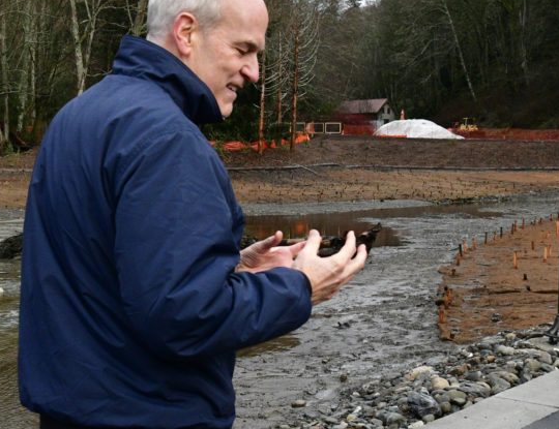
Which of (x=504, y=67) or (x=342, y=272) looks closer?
(x=342, y=272)

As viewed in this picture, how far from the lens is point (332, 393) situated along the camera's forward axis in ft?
28.6

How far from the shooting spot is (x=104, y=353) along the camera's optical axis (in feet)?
6.78

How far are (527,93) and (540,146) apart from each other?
73.8 feet

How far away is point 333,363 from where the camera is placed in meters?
10.1

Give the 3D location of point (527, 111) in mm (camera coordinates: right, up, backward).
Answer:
(17930, 7474, -72998)

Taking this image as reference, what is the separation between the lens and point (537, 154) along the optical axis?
52469 mm

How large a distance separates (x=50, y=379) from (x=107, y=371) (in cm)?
14

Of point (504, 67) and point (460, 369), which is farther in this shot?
point (504, 67)

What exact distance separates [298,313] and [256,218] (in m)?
25.7

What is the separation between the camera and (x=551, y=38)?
244 ft

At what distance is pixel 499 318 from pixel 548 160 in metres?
41.7

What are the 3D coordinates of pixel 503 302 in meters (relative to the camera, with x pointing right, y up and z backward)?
(2.87, -1.13, -12.85)

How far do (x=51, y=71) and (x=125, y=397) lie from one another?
49.2 m

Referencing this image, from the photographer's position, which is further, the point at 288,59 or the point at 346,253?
the point at 288,59

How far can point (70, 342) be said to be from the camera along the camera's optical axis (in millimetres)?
2085

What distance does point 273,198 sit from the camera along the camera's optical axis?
34875mm

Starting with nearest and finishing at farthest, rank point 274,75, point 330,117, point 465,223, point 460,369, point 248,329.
point 248,329, point 460,369, point 465,223, point 274,75, point 330,117

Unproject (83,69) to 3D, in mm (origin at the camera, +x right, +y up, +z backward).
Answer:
(-8009, 5907, -41660)

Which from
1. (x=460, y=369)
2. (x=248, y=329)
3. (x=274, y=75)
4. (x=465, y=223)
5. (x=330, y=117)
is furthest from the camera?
(x=330, y=117)

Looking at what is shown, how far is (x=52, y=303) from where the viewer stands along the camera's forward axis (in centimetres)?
212

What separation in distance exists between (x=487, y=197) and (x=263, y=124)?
1331cm

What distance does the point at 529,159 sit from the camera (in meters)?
52.0
